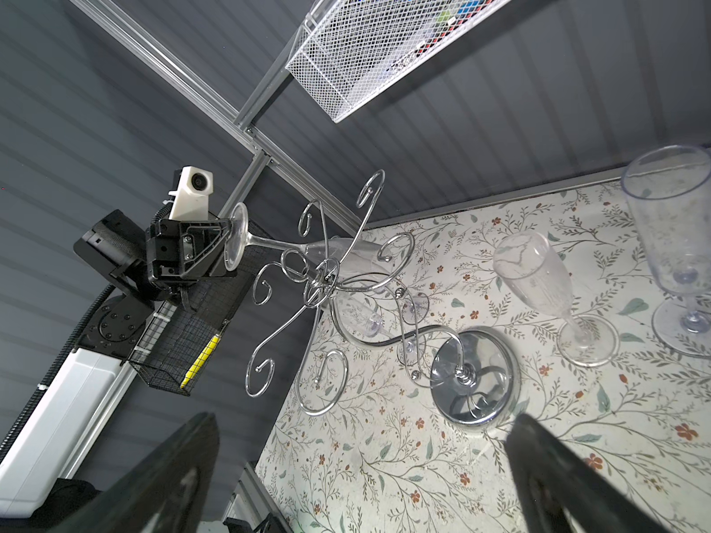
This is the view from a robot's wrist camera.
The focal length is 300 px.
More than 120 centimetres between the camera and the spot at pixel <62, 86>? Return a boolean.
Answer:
False
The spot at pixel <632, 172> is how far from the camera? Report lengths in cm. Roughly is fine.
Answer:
Maybe 22 centimetres.
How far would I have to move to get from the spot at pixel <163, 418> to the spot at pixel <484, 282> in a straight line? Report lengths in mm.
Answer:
Around 784 millimetres, point to point.
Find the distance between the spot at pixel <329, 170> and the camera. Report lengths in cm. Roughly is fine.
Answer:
The camera is 86 centimetres from the spot at pixel <329, 170>.
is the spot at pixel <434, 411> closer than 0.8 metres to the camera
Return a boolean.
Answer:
True
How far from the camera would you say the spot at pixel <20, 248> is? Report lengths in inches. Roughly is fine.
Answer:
Estimated at 23 inches.
